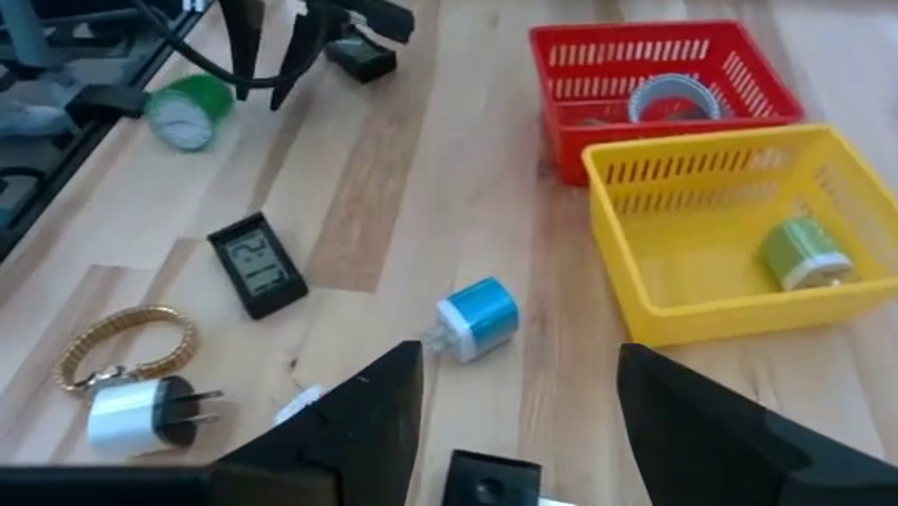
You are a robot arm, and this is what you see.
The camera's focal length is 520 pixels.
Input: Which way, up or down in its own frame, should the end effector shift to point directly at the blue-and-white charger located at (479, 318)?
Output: Down
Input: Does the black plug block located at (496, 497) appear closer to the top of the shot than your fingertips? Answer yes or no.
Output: No
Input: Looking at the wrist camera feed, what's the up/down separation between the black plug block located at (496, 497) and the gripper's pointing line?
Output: Down by 9.9 cm
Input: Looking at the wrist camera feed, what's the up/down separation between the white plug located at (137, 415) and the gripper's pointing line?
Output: Down by 8.3 cm
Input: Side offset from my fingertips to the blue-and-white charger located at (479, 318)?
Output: Left by 0.7 cm
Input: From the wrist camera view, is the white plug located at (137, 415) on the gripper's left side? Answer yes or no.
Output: Yes
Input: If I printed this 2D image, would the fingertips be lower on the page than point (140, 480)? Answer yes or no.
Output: No
